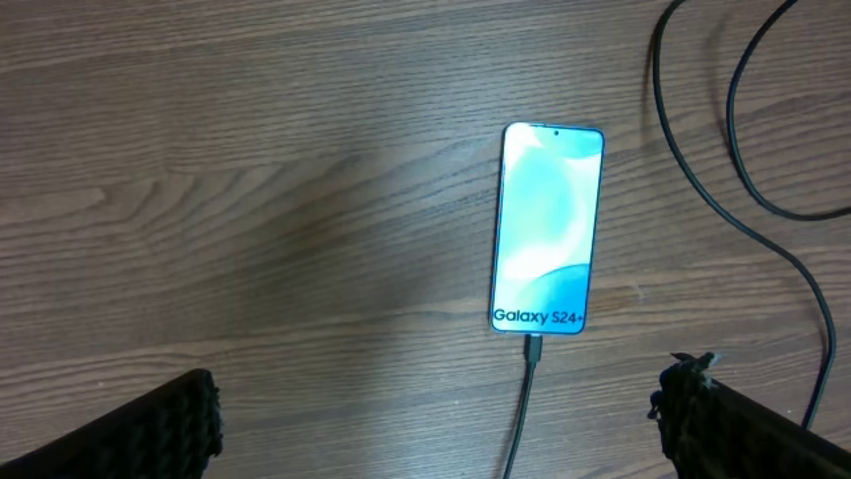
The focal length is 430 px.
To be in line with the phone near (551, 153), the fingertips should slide 0.09 metres right.
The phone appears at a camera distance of 0.32 metres.
